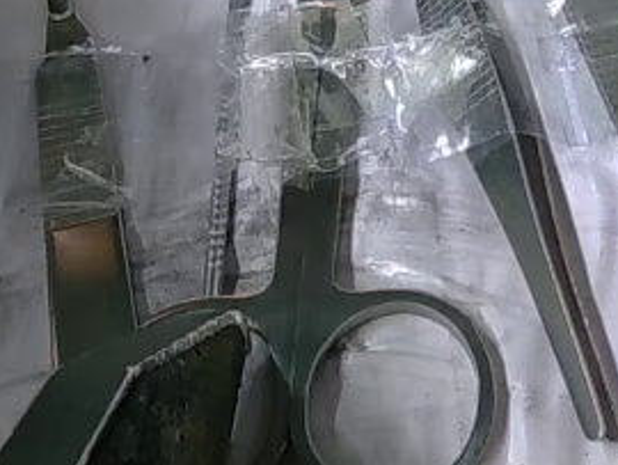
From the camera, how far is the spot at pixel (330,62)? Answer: 5.2 inches
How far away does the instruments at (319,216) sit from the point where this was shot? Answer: 4.6 inches
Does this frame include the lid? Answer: no
